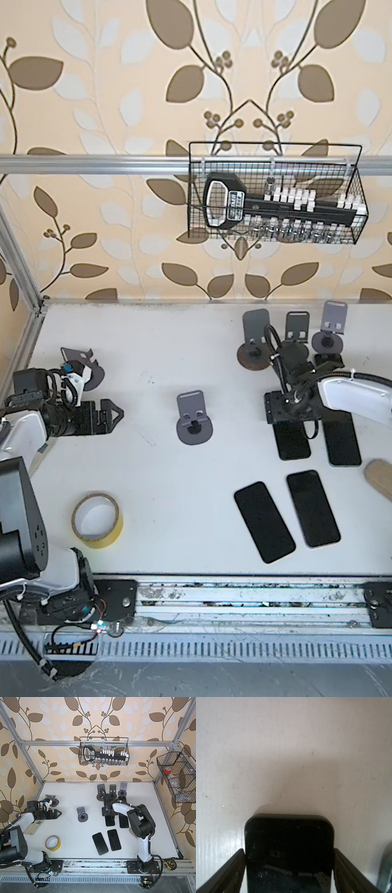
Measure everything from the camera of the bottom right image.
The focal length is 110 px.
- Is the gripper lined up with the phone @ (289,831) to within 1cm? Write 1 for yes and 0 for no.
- 0
